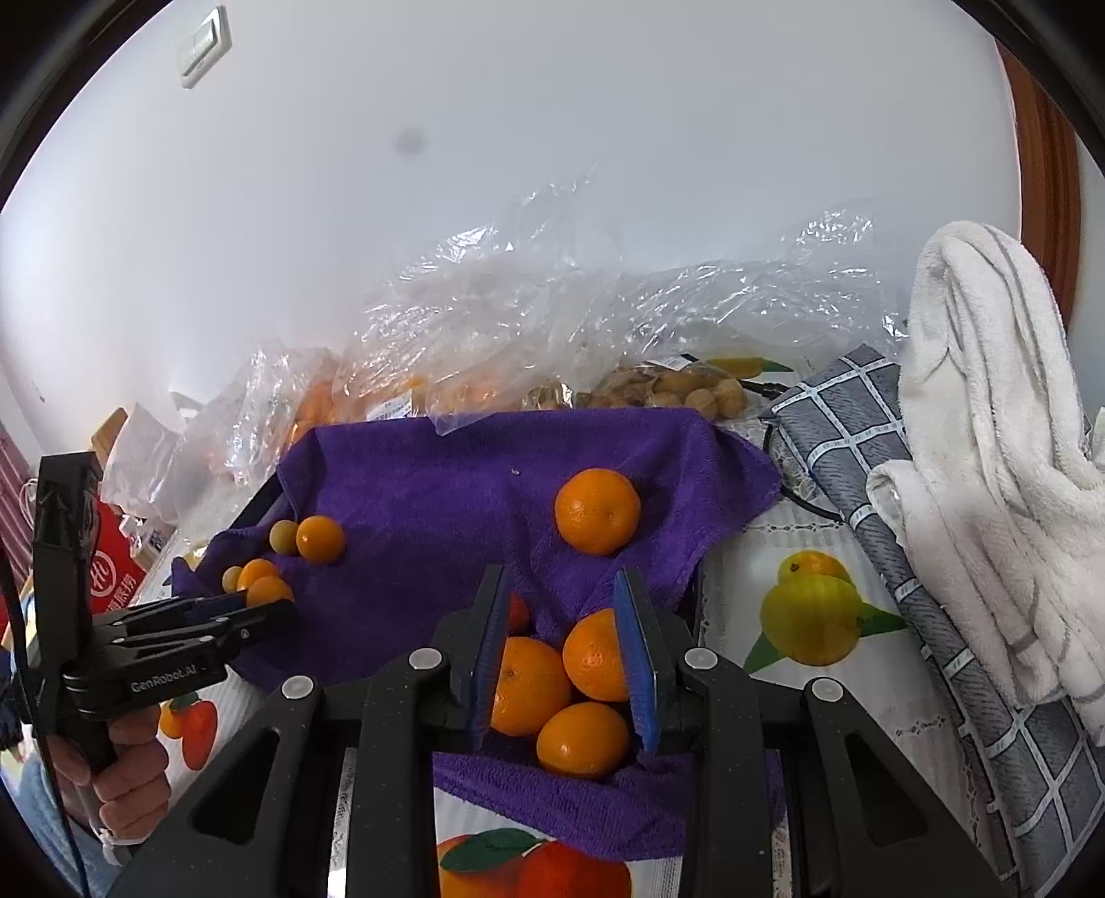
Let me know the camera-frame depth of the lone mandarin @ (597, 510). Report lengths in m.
0.197
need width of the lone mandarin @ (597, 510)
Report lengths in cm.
4.2
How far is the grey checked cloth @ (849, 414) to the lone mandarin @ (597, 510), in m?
0.153
